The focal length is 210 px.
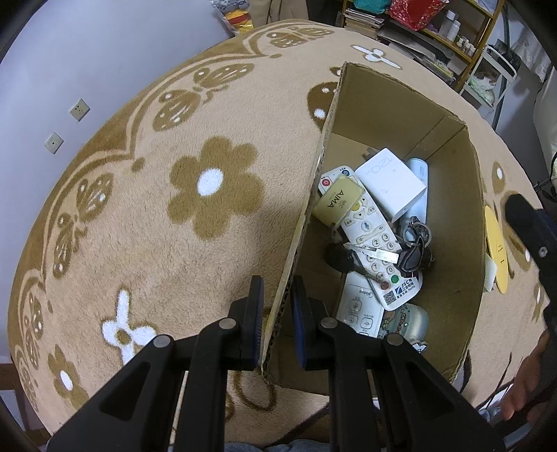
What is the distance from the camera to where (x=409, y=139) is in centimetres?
19.1

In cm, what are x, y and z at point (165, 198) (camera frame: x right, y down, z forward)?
(-12.4, -3.3, 22.0)

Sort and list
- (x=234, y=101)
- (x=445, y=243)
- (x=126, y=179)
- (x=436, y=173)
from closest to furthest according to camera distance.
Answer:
(x=445, y=243) < (x=436, y=173) < (x=126, y=179) < (x=234, y=101)

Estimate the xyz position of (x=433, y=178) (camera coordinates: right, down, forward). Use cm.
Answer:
(17.7, -5.5, 18.9)

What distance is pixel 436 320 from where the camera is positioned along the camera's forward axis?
13.2cm

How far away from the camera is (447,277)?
0.452 feet

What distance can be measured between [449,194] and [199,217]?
0.842 feet

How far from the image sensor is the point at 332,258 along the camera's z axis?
187 mm

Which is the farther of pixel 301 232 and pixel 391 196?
pixel 391 196

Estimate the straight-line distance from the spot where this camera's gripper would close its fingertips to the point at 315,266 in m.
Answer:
0.075

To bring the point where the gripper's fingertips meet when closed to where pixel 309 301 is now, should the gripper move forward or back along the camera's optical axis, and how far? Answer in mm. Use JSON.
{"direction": "back", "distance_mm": 37}

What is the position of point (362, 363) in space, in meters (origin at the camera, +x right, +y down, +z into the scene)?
(0.028, 0.044, 0.055)

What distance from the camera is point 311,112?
247mm

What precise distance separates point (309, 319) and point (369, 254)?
0.373 ft

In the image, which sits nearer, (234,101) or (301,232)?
(301,232)

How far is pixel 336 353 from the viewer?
0.062 m

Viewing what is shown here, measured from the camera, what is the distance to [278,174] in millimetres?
224

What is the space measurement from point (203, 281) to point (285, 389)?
0.458 ft

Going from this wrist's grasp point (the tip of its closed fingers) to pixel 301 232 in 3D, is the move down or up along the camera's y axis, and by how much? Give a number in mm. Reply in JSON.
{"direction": "up", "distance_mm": 32}

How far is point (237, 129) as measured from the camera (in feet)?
0.796

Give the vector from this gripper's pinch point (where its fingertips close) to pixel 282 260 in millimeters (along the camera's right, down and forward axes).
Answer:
(6, -3, 70)

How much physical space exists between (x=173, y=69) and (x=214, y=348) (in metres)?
0.489

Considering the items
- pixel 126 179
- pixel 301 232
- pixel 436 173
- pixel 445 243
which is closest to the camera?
pixel 301 232

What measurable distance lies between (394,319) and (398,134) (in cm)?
19.0

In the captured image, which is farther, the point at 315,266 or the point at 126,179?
the point at 126,179

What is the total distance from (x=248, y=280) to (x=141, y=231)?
134 mm

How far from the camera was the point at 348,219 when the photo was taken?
0.183 m
